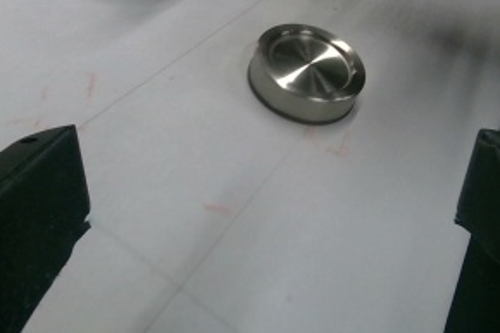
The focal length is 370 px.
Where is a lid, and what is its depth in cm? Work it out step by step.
Pixel: (307, 71)
Edge pixels: (253, 51), (356, 96)
Size in pixels = sqrt((356 - 253)^2 + (96 - 51)^2) = 112 px
Actual size ≈ 6.7 cm
Depth = focal length * actual size / size in pixels = 370 * 6.7 / 112 = 22.1 cm
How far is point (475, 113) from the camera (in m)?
0.27
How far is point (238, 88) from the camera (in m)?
0.23
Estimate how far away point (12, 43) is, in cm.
21.3
